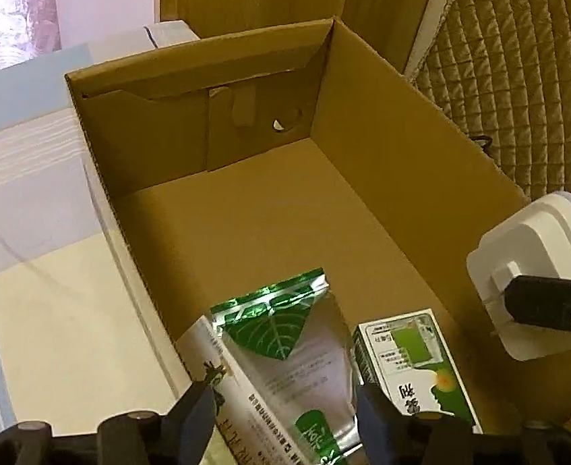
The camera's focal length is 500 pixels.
Between the quilted chair at (568,64) and the small green-white box at (416,368), the greater distance from the camera belongs to the quilted chair.
Of the open cardboard box at (137,165) and the silver-green pouch at (291,373), the one in front from the camera's view is the silver-green pouch.
Given point (198,52) and point (145,204), the farther one from the lens is point (145,204).
